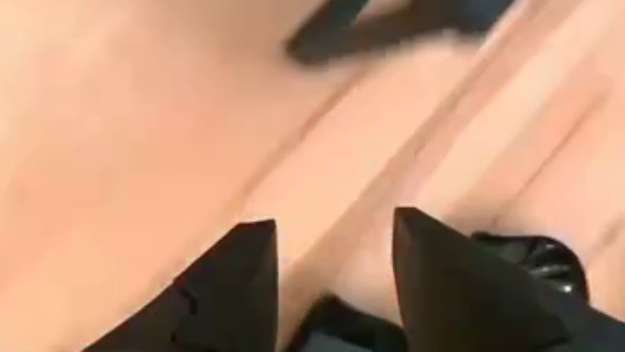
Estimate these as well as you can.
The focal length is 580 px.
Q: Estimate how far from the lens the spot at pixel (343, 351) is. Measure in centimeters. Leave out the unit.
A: 28.8
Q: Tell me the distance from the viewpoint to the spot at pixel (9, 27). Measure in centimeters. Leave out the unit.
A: 24.0
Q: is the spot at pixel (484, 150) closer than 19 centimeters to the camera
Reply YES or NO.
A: NO
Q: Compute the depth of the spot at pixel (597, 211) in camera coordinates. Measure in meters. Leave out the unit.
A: 0.356
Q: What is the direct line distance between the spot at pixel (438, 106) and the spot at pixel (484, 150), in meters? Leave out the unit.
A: 0.038
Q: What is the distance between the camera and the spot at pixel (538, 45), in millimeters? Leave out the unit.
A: 330
